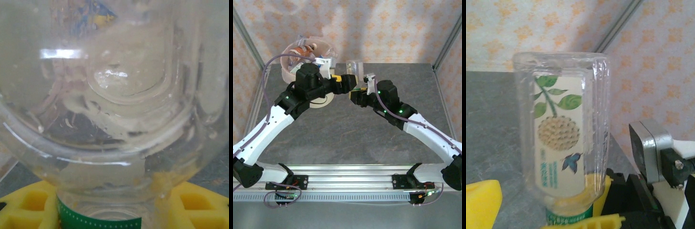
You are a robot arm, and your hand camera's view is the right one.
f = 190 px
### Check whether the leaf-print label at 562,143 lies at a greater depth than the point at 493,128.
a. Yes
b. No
b

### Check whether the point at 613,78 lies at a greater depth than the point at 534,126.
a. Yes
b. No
a

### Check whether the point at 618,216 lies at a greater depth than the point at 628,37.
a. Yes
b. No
b

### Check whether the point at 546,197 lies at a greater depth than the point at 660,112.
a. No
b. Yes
a

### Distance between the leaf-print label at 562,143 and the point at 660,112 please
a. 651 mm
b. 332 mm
a

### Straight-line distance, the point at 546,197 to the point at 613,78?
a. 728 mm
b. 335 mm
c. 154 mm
a

